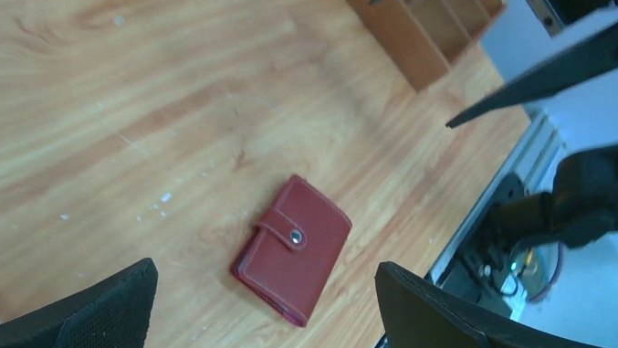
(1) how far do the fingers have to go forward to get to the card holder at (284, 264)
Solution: 8.5 cm.
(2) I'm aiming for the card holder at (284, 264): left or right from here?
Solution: My answer: right.
